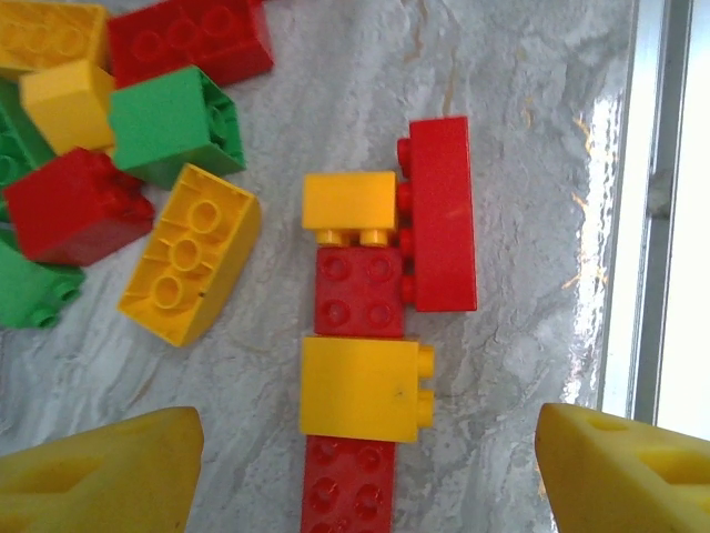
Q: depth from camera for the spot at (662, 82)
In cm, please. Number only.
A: 16.2
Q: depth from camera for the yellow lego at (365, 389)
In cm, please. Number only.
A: 14.0
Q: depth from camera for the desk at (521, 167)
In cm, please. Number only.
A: 16.7
